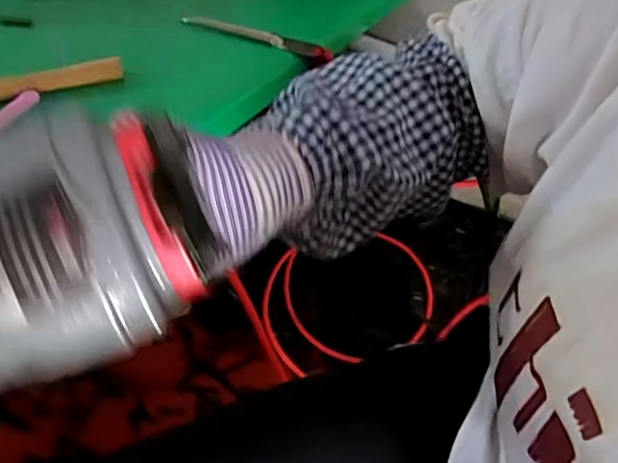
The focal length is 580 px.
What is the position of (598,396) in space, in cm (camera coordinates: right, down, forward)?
(11.2, 6.4, 22.8)

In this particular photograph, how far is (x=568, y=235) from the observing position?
261 mm

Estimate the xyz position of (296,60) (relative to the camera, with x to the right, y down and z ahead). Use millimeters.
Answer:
(-14, -189, 626)

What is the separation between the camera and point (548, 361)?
0.254m

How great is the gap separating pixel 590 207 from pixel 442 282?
741 mm

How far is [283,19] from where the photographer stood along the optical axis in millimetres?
731

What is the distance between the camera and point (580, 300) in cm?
24.8

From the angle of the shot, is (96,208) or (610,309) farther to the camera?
(610,309)

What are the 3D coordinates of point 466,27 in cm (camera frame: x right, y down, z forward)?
(9.8, -12.8, 35.6)

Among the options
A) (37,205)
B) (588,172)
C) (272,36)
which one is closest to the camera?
(37,205)

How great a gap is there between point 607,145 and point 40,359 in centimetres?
23.2

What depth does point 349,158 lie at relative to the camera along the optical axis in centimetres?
29.7

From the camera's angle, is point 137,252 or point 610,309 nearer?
point 137,252

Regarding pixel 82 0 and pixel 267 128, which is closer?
pixel 267 128

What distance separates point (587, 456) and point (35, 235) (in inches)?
8.43

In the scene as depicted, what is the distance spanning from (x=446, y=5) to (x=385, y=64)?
1.842ft

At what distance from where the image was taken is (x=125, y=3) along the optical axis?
27.73 inches

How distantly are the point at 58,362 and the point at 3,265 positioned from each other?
0.090 feet

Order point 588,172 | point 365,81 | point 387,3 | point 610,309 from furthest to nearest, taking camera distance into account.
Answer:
point 387,3 > point 365,81 > point 588,172 > point 610,309

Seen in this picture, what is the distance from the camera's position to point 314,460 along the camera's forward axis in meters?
0.370

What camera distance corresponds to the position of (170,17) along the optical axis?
70.8cm

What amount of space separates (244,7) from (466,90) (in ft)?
1.518

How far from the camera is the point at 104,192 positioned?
5.61 inches
